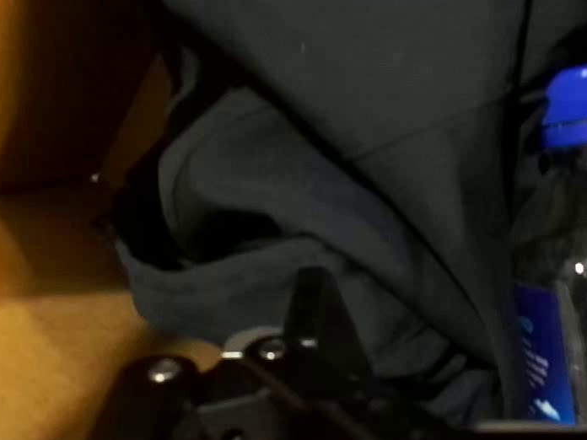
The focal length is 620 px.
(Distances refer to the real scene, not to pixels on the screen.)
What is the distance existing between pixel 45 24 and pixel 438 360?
177 mm

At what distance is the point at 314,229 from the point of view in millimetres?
150

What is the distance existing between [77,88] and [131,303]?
93 mm

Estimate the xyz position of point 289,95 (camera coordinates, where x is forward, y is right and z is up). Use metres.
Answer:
(0.147, -0.001, 0.029)

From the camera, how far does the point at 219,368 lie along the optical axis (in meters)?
0.12

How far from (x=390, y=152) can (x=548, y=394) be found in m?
0.08

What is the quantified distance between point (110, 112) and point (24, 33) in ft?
0.26

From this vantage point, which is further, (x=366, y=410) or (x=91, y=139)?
(x=91, y=139)

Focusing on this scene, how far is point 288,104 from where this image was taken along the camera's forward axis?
149mm

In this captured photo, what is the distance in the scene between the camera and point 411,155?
0.479 ft

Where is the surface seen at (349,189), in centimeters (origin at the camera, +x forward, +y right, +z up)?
(15.3, 1.4, 0.8)

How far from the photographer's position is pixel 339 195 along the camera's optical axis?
152 mm

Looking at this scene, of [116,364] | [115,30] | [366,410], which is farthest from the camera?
[115,30]

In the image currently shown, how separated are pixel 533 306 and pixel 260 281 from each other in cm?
7.4

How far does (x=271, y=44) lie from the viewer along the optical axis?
0.14 m

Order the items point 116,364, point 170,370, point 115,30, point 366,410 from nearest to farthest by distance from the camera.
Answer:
point 366,410, point 170,370, point 116,364, point 115,30

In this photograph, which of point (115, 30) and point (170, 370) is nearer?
point (170, 370)

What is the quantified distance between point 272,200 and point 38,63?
0.13 m

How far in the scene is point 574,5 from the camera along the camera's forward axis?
0.16 m

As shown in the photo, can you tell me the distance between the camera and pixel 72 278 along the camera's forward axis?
0.24 m

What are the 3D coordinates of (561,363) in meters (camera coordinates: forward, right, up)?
(0.154, 0.070, -0.038)

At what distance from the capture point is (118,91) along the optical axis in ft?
0.98

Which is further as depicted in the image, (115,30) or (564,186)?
(115,30)
